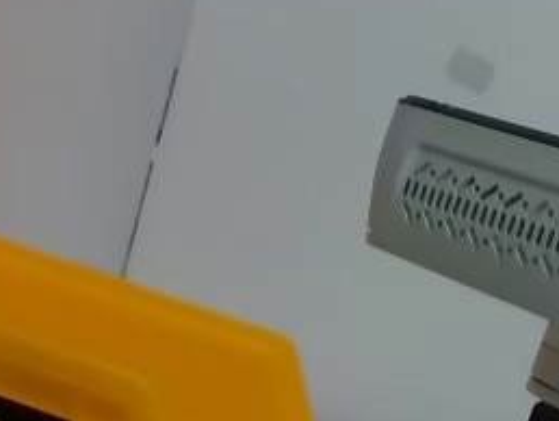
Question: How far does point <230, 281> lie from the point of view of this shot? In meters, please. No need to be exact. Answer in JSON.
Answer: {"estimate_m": 0.91}

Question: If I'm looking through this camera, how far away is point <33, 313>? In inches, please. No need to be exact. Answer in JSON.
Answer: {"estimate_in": 23}

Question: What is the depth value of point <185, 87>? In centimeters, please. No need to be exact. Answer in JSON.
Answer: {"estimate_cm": 91}

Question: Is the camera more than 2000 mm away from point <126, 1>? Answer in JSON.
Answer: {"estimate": false}

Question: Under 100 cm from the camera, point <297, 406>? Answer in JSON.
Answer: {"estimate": true}

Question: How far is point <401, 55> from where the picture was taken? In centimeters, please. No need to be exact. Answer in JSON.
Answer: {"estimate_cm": 87}

